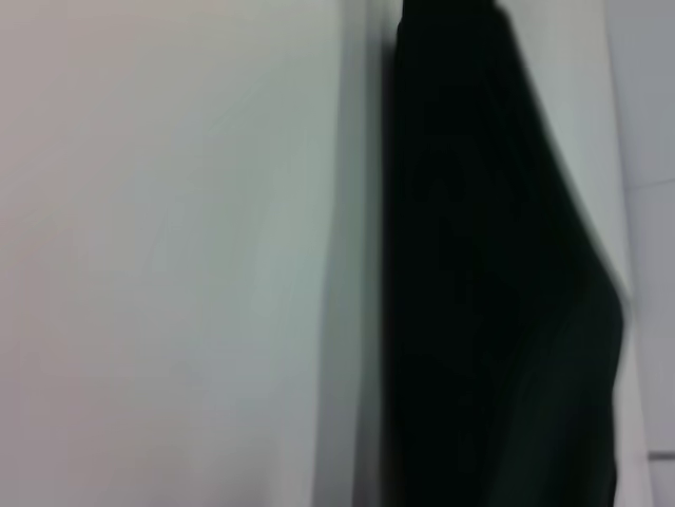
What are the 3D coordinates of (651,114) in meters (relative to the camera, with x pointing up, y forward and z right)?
(0.218, 0.993, 0.490)

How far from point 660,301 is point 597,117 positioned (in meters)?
0.269

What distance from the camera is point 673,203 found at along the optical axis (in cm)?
93.0

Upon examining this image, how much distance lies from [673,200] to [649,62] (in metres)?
0.243

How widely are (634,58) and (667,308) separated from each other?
418mm

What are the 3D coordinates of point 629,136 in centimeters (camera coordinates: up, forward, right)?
(18.6, 100.1, 46.0)

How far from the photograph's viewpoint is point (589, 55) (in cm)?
91.3

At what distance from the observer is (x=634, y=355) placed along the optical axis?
0.893 metres

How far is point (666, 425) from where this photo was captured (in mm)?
842

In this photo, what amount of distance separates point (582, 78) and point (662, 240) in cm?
26.6

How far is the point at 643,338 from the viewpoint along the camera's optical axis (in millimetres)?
892

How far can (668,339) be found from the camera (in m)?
0.875

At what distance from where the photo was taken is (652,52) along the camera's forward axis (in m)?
1.026

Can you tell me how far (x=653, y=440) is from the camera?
84.5 centimetres
